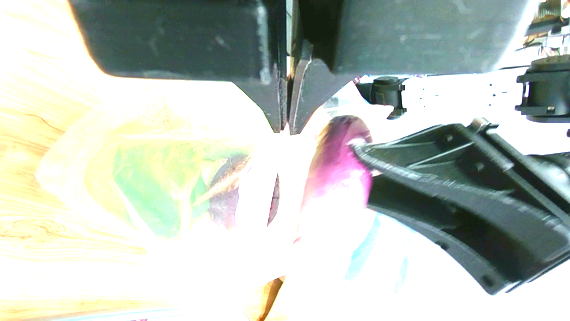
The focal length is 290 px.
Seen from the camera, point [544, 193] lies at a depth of 16.5 centimeters.
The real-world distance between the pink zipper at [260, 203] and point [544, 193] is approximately 16.6 centimeters.
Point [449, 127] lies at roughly 20.4 centimeters from the camera.
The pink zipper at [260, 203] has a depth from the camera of 13.0 centimeters.
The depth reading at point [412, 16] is 3.0 centimeters.
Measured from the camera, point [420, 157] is 19.5 centimeters away.
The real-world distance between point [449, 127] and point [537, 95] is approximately 36.5 centimeters.
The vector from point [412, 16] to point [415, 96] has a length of 60.0 centimeters.
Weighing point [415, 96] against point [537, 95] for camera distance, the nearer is point [537, 95].
